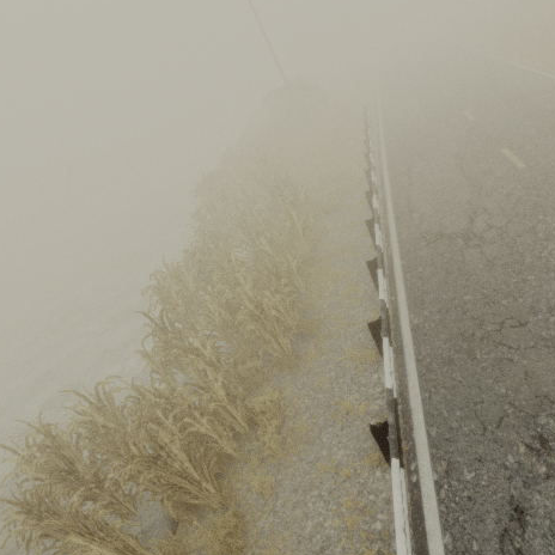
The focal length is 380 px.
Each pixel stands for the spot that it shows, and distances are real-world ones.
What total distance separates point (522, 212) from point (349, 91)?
31.7 meters

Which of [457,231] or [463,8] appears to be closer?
[457,231]

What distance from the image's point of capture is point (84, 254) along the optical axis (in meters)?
28.8

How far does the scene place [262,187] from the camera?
16.1m

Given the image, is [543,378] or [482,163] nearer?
[543,378]

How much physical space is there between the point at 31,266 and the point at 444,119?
1342 inches

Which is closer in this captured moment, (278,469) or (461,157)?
(278,469)

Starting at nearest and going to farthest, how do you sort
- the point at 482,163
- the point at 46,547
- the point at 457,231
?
the point at 46,547, the point at 457,231, the point at 482,163

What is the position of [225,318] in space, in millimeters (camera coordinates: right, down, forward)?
(-1269, 1042, 9794)

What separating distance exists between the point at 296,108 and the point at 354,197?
19398 mm

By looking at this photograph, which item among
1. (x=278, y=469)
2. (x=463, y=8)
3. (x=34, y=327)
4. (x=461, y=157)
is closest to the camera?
(x=278, y=469)

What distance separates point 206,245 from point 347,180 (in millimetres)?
6840

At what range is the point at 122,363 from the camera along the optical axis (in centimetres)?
1210

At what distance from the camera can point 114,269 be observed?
2177cm

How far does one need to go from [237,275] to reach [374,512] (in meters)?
5.82

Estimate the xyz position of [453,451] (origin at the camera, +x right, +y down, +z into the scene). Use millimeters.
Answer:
(2289, 2250, 4734)

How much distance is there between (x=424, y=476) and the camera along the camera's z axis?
470cm

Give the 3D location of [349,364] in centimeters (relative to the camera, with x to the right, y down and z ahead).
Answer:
(139, 165, 714)

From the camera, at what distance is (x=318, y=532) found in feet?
16.2

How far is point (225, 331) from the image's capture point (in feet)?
31.7

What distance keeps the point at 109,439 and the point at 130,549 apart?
122 inches

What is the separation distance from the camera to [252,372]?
24.9 ft
